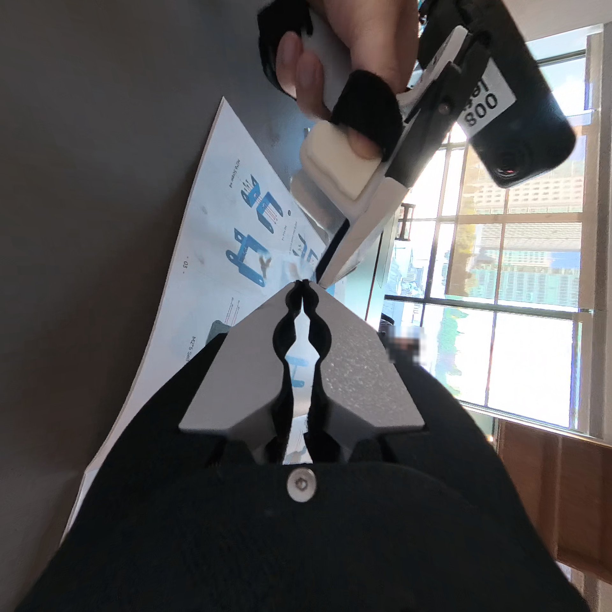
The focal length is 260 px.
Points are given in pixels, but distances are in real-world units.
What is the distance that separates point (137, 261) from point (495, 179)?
24.0cm

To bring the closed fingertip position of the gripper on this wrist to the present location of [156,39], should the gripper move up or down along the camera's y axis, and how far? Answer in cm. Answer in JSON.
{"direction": "up", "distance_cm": 10.9}

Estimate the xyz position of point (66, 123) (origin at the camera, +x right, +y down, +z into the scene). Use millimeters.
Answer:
(-88, -67, 94)

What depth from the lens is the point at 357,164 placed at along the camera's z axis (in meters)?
0.133

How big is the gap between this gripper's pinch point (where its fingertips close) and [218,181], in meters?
0.082

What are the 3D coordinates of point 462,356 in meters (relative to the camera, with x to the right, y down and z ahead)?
(1.931, 0.621, 3.178)

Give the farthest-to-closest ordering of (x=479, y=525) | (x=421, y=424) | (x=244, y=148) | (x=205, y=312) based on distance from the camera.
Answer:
(x=244, y=148)
(x=205, y=312)
(x=421, y=424)
(x=479, y=525)

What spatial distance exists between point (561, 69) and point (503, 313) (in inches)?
138.85

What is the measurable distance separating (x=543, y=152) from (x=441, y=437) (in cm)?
19.3

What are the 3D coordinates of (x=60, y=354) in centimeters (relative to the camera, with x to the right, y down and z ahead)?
(-9.6, 1.9, 10.0)

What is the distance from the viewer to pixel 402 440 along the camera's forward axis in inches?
2.42

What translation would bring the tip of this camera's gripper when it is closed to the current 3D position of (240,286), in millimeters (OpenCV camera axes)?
(-44, 0, 23)

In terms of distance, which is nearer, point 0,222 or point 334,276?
point 0,222

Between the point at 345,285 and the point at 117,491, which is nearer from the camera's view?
the point at 117,491

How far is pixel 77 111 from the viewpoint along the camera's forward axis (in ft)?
0.316

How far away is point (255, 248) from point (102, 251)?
99 mm

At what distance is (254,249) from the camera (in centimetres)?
19.1

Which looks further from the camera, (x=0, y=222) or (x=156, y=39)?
(x=156, y=39)

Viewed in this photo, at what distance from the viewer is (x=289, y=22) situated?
137 millimetres

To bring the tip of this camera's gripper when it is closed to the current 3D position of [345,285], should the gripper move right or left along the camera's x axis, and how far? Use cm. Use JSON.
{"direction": "right", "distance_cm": 6.2}

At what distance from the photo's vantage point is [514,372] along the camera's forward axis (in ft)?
9.559

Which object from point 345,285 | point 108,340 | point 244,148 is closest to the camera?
point 108,340

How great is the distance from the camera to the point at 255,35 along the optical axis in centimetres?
17.2

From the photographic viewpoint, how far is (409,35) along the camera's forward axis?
122mm

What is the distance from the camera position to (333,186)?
0.135m

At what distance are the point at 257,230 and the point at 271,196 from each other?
0.036 metres

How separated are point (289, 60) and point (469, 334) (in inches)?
145.96
